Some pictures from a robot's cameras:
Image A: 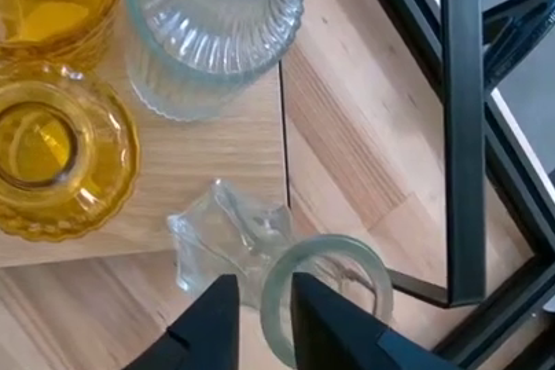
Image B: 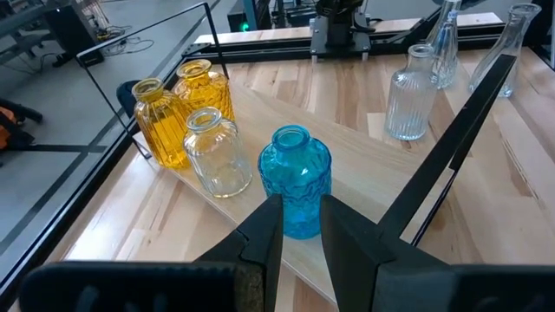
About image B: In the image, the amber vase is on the left.
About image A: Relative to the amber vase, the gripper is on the right.
